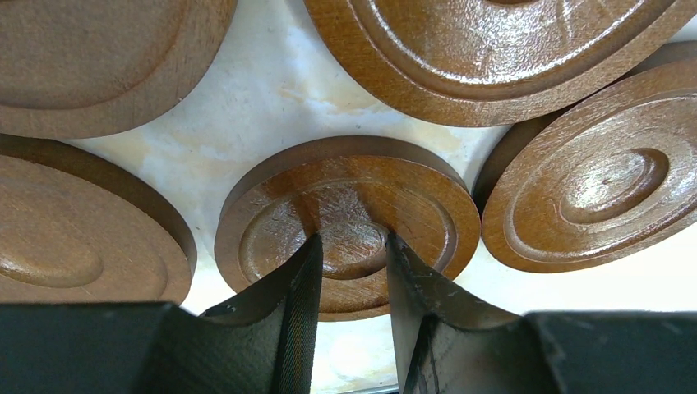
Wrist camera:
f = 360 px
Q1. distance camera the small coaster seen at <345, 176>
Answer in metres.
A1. 0.123

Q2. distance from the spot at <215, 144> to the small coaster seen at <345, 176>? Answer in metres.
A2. 0.045

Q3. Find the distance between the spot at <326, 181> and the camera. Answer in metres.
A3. 0.123

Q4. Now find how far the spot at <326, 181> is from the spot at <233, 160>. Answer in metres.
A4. 0.033

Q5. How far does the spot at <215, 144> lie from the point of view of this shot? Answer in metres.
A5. 0.118

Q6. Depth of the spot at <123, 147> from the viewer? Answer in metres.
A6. 0.115

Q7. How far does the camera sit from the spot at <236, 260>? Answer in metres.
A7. 0.146

